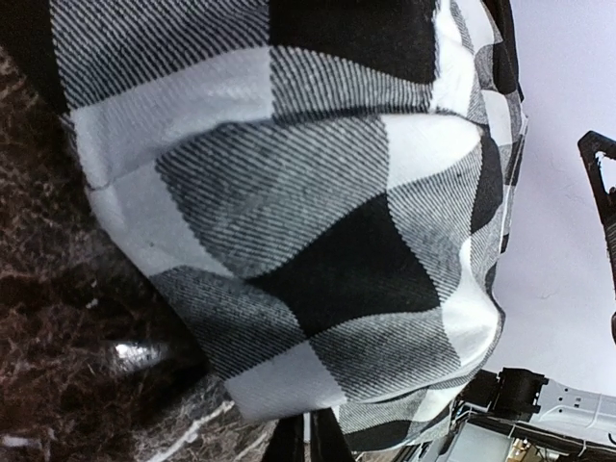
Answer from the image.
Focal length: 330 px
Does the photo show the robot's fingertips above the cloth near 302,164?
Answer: No.
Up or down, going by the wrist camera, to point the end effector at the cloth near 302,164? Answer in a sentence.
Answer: In the wrist camera image, pointing straight at the cloth near 302,164 requires the gripper to move up.
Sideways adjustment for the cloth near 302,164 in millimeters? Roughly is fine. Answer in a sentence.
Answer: The TCP must translate sideways to align with the cloth near 302,164, by 2 millimetres to the left.
